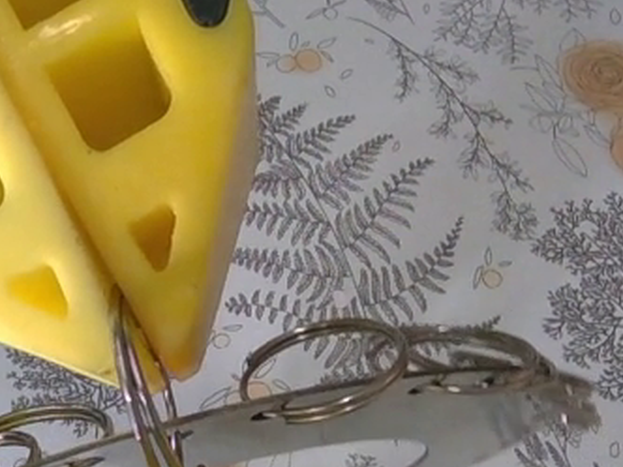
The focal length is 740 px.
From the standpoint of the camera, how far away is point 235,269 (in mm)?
280

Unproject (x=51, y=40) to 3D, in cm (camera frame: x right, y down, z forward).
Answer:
(-2.5, -1.9, 6.9)

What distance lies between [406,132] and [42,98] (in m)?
0.259

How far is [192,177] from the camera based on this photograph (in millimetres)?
73

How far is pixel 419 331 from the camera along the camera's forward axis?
25.7cm

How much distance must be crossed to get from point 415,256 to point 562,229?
0.059m

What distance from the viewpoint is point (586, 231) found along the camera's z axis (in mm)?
301

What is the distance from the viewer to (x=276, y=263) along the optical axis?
0.928 ft

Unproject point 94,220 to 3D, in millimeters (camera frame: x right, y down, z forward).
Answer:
(-21, -1, 70)

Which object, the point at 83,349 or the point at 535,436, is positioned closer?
the point at 83,349

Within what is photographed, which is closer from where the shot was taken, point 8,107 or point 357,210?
point 8,107

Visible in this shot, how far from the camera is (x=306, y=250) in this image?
0.941ft

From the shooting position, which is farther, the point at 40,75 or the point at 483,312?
the point at 483,312

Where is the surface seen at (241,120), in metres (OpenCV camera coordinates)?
(-0.007, -0.012, 0.076)

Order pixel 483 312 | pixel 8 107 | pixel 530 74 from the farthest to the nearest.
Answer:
pixel 530 74, pixel 483 312, pixel 8 107

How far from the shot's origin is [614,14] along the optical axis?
36.0 centimetres

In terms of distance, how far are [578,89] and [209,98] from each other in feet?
0.966

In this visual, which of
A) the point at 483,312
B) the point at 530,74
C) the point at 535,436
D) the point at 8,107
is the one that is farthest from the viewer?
the point at 530,74

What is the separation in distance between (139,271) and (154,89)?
19 mm

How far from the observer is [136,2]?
7.1cm

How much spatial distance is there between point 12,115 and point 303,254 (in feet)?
0.726

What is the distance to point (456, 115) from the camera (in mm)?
324
